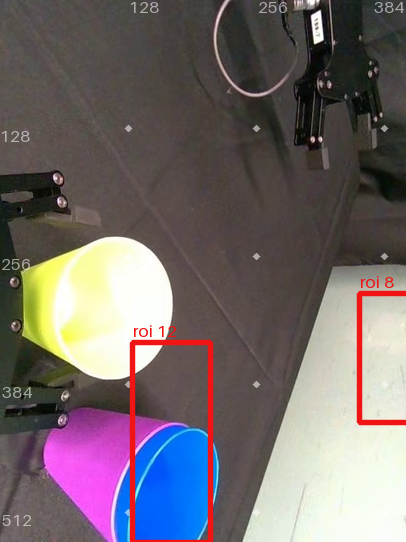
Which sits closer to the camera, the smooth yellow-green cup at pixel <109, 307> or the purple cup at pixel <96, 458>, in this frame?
The purple cup is nearer the lens.
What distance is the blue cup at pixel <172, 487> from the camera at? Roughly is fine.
The blue cup at pixel <172, 487> sits about 194 mm away.
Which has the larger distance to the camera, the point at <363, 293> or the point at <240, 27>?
Farther: the point at <363, 293>
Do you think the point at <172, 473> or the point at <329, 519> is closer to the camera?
It's the point at <172, 473>.
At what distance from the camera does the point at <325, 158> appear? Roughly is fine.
Maybe 294 mm.
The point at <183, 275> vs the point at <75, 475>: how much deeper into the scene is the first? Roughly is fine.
by 134 mm
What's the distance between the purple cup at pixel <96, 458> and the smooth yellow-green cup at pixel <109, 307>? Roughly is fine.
Looks like 77 mm.
